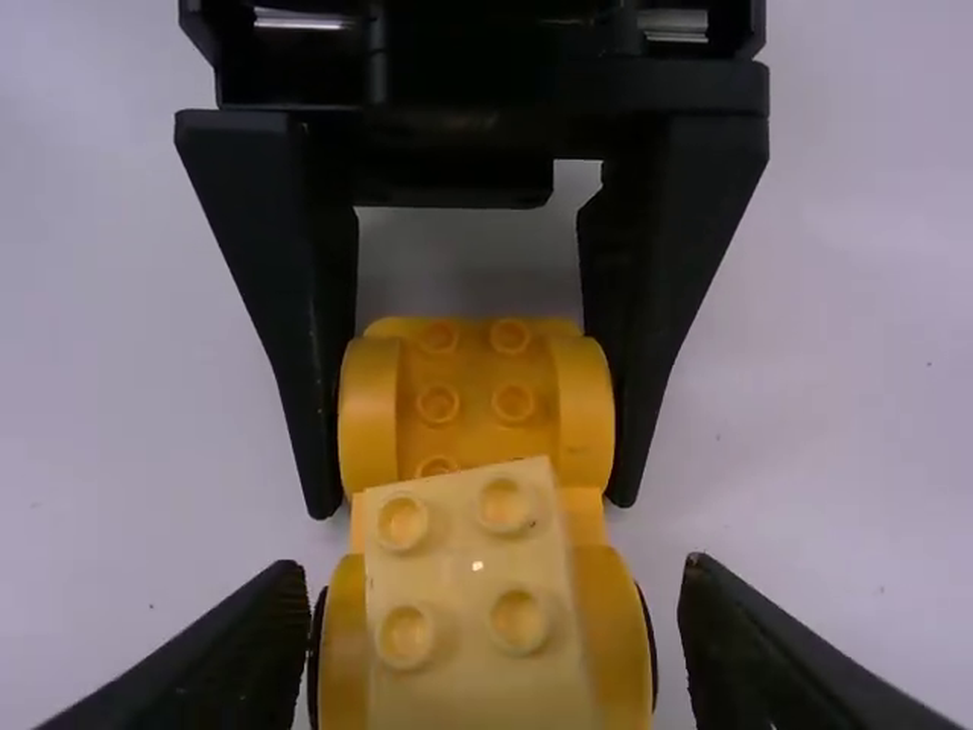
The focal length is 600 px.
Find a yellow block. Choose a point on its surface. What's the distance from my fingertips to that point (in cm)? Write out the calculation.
Where the fingertips would meet: pixel (492, 590), depth: about 9.5 cm
Yellow block: pixel (441, 396), depth: about 12.5 cm
Ahead = object depth - fingertip depth = 12.5 - 9.5 = 3.0 cm
Right of the fingertips: about -1.0 cm
Down from the fingertips: about -3.0 cm
Distance = sqrt(ahead^2 + right^2 + down^2) = sqrt(3.0^2 + (-1.0)^2 + (-3.0)^2) = 4.4 cm
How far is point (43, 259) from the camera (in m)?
0.167
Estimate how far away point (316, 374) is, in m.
0.113
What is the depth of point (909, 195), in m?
0.195
